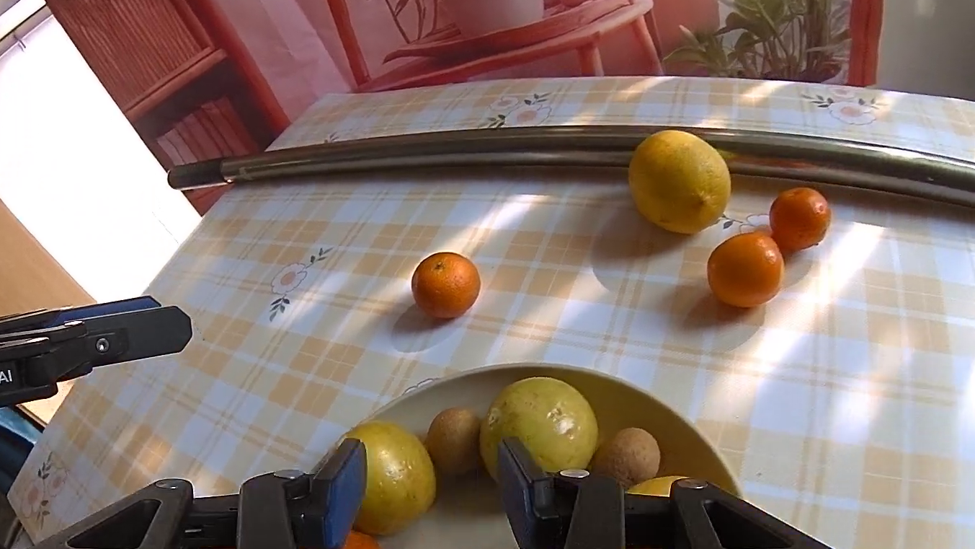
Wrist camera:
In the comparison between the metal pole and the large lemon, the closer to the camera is the large lemon.
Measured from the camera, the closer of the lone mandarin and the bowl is the bowl.
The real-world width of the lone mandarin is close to 3.8 centimeters.
